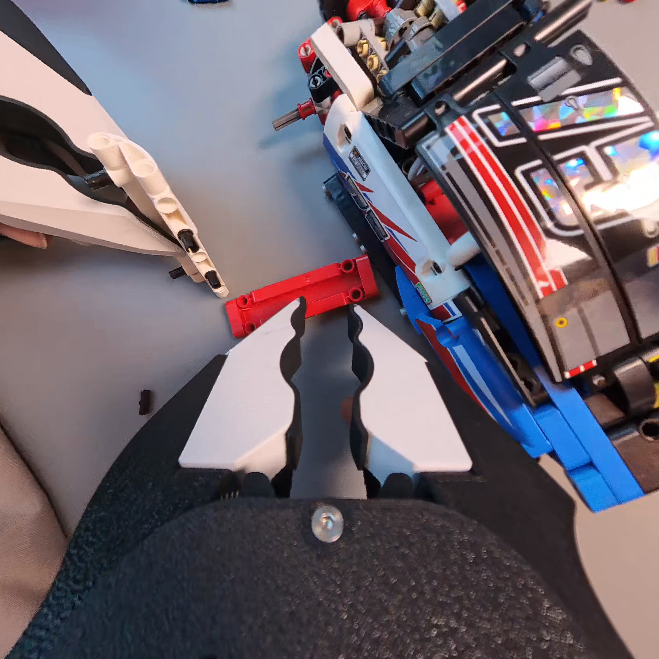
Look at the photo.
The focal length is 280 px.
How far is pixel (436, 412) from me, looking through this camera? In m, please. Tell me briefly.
Roughly 0.075 metres.
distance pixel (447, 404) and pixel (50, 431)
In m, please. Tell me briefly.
I'd say 0.280 metres.
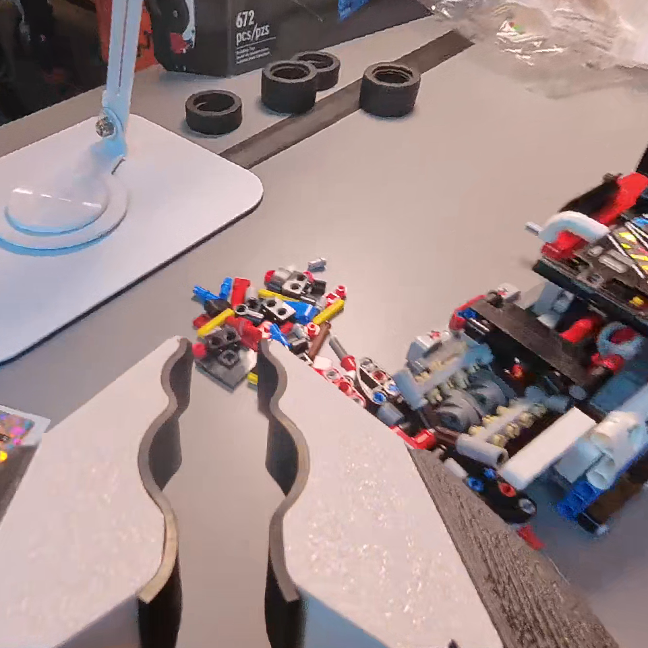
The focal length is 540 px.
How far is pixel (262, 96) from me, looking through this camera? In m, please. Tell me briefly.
Roughly 0.453 metres.
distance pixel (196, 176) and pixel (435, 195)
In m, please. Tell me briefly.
I'd say 0.156 metres.
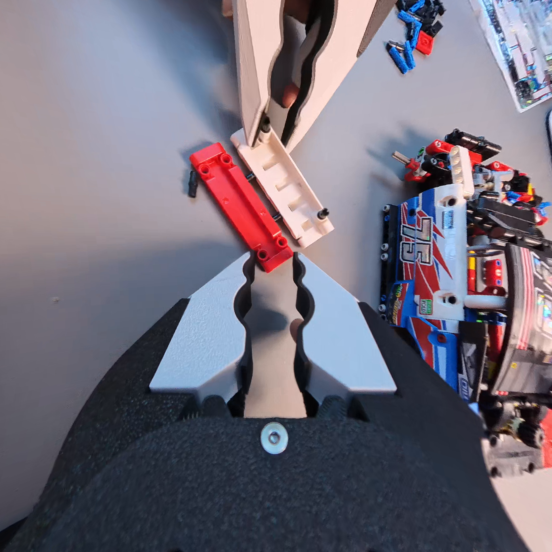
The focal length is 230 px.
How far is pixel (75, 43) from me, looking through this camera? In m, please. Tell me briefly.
Roughly 0.138 metres.
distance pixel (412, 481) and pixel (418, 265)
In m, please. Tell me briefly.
I'd say 0.146 metres.
